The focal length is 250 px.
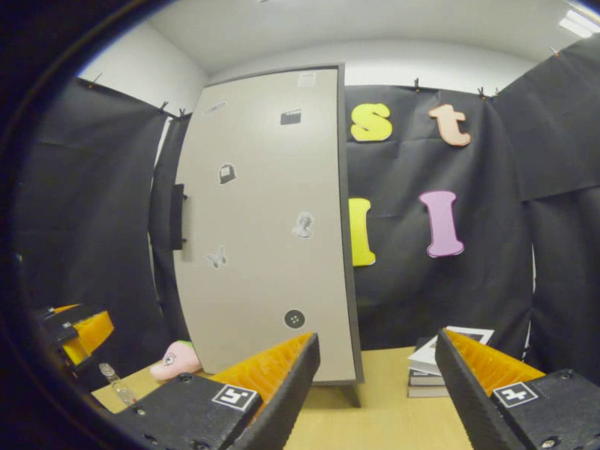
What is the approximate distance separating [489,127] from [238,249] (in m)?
1.247

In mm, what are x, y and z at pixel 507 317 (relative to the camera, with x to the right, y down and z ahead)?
(897, 475, 695)

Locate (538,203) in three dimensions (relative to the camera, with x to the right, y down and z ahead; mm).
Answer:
(961, -133, 621)

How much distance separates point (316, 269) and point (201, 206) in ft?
0.935

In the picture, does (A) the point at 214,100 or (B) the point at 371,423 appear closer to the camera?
(B) the point at 371,423

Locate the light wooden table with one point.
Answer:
(370,447)

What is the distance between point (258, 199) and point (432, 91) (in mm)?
1186

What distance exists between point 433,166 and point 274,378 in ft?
3.483

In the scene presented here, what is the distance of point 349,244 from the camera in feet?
1.413

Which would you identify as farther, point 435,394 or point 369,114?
point 369,114

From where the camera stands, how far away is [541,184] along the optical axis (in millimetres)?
587

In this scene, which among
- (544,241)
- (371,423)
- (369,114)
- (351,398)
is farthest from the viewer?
(369,114)

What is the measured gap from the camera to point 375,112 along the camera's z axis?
1.009 metres

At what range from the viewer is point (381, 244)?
2.957ft

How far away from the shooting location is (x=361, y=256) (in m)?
0.904

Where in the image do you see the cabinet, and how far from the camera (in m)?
(265,229), 0.456 m

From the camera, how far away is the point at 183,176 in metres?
0.506

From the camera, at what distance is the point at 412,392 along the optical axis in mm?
456

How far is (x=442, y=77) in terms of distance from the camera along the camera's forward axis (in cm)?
95.8
